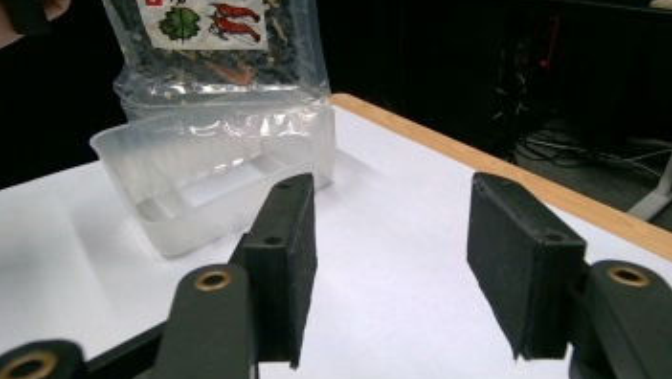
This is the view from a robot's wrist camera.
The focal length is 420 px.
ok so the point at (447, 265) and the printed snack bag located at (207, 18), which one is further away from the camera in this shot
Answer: the point at (447, 265)
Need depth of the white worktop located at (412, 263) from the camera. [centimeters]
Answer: 38.8 cm
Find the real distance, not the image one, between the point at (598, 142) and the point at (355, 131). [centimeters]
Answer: 151.3 cm
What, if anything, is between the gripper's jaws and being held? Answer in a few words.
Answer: Nothing at all
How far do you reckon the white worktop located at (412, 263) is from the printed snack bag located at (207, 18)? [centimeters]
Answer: 27.4 cm
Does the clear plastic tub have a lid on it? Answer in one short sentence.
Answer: No, the tub is open at the top.
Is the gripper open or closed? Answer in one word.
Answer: Open
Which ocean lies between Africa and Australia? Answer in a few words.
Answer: The Indian Ocean
